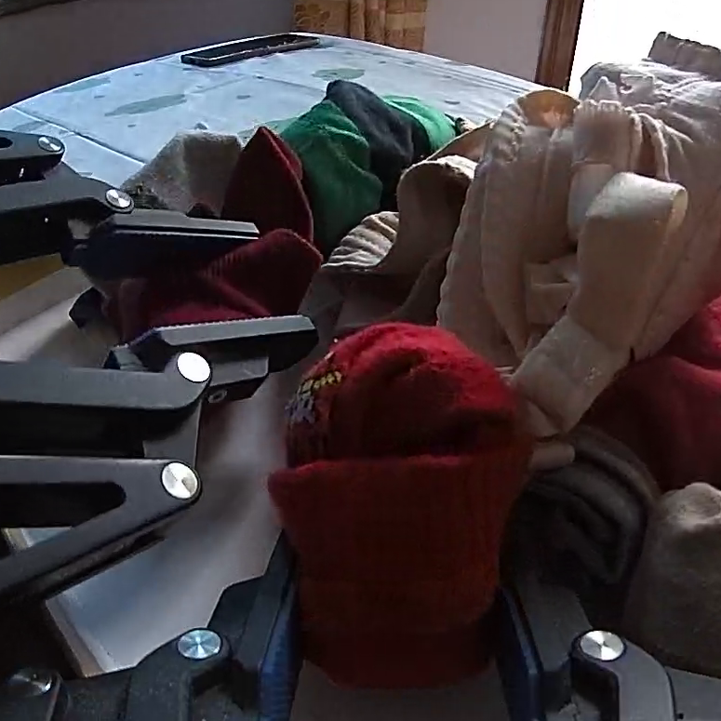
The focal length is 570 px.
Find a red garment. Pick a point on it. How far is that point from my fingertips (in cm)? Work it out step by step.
Where the fingertips would meet: at (399, 545), depth ≈ 12.9 cm
Red garment: at (402, 493), depth ≈ 8.4 cm
Forward = object depth − fingertip depth = 8.4 − 12.9 = -4.5 cm
Right of the fingertips ≈ 0.0 cm
Down from the fingertips ≈ -2.1 cm
Total distance = √(forward² + right² + down²) = √((-4.5)² + 0.0² + (-2.1)²) = 5.0 cm
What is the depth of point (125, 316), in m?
0.165
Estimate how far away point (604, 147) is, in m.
0.110
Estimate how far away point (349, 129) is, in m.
0.198
